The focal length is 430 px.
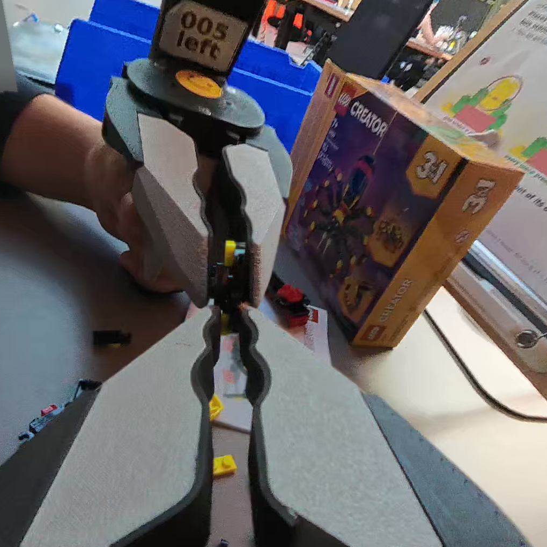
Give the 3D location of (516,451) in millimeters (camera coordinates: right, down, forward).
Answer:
(161, 123, 288)

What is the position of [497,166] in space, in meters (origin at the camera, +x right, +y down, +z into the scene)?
(0.121, -0.053, 0.265)

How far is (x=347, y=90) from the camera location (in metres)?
0.36

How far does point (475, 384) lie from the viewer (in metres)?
0.34

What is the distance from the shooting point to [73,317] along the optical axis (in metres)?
0.24

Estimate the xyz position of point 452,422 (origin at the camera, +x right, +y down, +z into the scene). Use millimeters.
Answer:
(120, 104, 290)

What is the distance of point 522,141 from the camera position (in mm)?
356

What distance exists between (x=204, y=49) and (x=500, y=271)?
229 mm

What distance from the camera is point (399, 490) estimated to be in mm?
70

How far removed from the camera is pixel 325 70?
1.314 ft

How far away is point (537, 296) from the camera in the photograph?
28.9cm

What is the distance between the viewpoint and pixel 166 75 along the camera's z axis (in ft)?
0.79

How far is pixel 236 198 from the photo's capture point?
199mm
